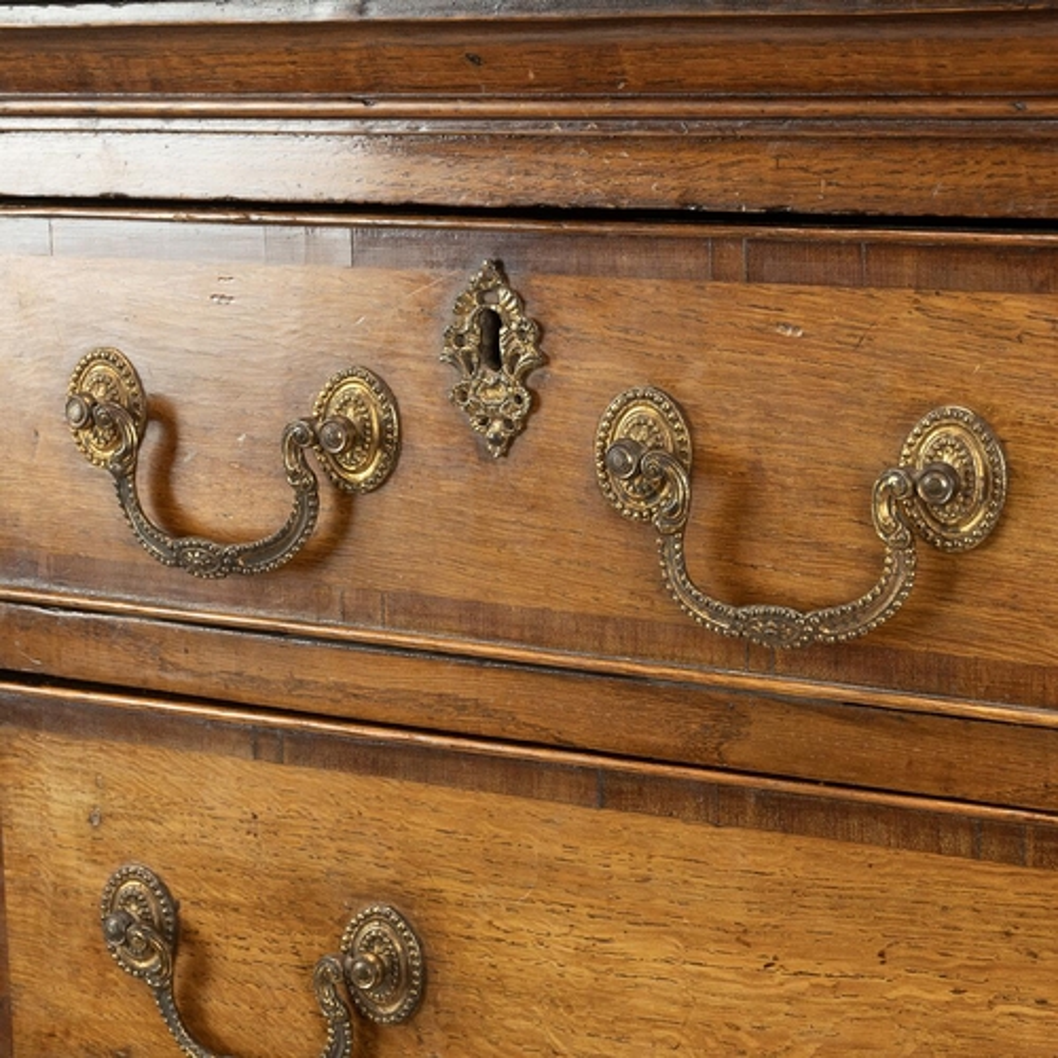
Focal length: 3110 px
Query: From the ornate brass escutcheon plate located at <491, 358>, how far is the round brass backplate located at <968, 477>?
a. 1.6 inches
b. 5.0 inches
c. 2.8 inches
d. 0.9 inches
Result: b. 5.0 inches
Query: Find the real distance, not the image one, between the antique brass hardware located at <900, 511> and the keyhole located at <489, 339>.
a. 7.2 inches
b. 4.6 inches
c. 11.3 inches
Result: b. 4.6 inches
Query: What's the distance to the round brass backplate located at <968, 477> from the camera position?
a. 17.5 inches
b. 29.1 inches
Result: b. 29.1 inches
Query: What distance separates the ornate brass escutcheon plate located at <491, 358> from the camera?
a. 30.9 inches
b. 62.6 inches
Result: a. 30.9 inches
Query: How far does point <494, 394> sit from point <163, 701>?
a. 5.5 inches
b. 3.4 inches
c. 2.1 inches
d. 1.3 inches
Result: a. 5.5 inches
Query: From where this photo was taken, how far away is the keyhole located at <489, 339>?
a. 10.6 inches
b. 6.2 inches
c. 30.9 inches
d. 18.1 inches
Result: c. 30.9 inches
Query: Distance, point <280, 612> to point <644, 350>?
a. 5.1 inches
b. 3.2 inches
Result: a. 5.1 inches
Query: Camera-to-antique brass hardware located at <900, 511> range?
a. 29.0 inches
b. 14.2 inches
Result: a. 29.0 inches
